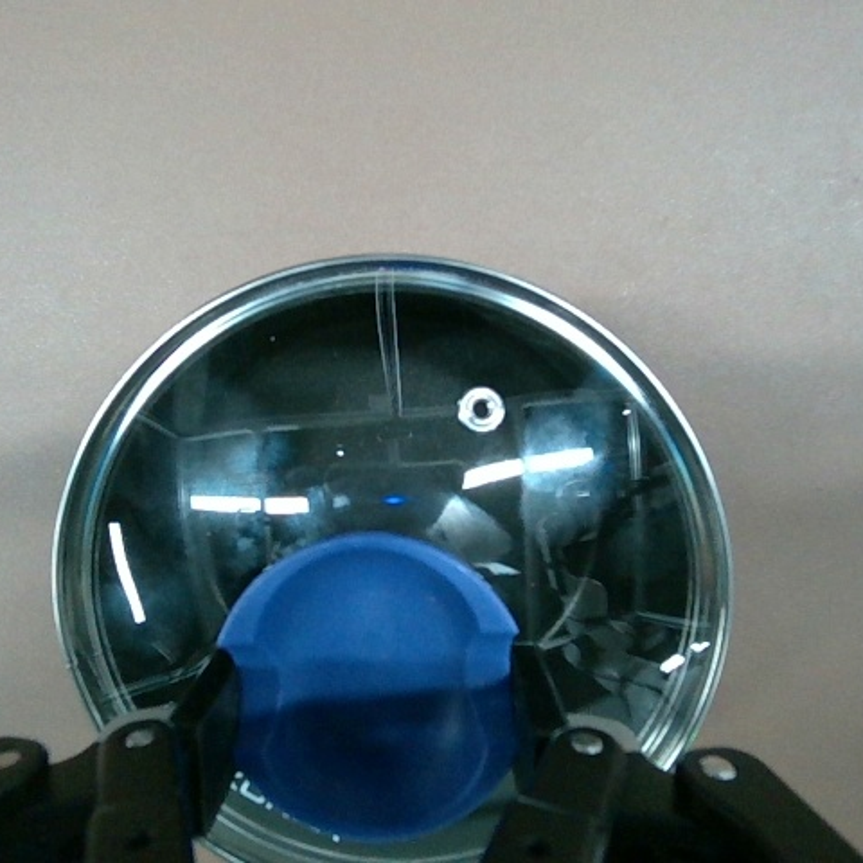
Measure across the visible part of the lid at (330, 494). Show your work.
True size ≈ 16.1 cm
Edge pixels: (70, 475), (722, 525)
Size in the image = sqrt((722 - 70)^2 + (525 - 475)^2) = 654 px
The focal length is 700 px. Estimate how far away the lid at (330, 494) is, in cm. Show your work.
Distance from the camera = focal length * true size / size in the image = 700 * 16.1 / 654 = 17.2 cm
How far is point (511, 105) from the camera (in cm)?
24.3
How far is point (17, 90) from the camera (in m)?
0.24
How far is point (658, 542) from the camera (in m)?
0.17
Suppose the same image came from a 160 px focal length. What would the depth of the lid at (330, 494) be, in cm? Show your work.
Distance from the camera = focal length * true size / size in the image = 160 * 16.1 / 654 = 3.9 cm
